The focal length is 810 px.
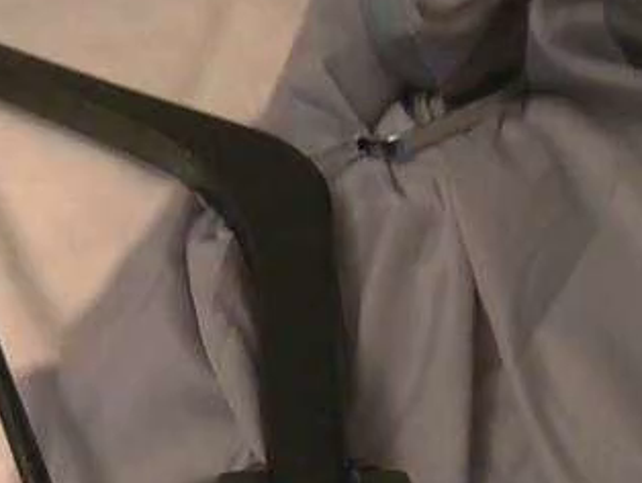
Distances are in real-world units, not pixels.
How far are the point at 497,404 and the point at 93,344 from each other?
0.142 m

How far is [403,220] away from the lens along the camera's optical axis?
0.896 ft

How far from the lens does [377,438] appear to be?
0.234 meters

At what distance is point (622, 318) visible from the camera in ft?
0.783

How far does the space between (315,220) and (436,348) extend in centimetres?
6.0

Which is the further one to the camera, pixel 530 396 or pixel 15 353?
pixel 15 353

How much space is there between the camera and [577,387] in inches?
9.06

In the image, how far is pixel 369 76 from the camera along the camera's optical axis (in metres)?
0.331

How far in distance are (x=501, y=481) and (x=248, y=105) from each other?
21.2 cm

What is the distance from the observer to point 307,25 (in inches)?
14.50

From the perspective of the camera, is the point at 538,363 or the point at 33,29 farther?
the point at 33,29

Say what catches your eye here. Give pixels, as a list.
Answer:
- clothes hanger (293, 273)

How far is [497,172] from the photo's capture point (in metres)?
0.283

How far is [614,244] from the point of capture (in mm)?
254

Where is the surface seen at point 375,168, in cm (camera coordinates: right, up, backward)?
(1.9, 2.6, -29.6)

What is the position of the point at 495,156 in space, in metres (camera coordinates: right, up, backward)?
(0.060, 0.029, -0.289)
